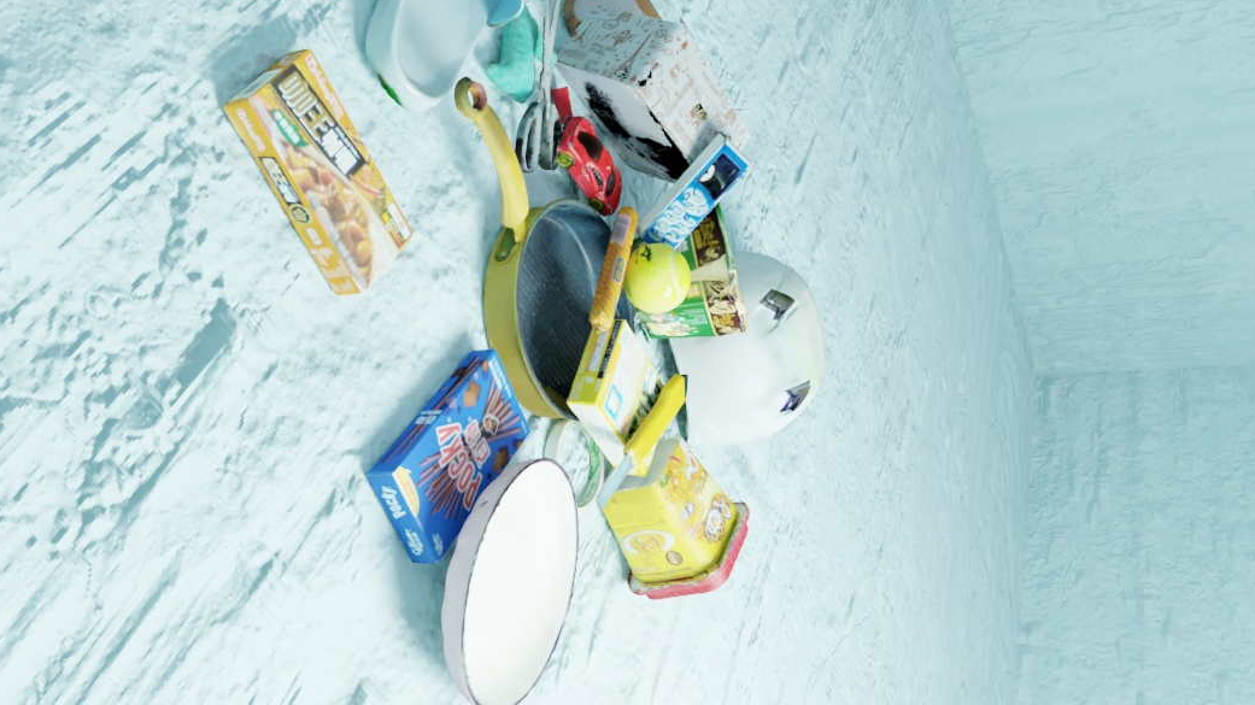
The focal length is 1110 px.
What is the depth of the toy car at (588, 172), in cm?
103.7
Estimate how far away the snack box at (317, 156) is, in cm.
74.7
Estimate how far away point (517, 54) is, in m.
0.965
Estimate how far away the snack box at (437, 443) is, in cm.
84.3
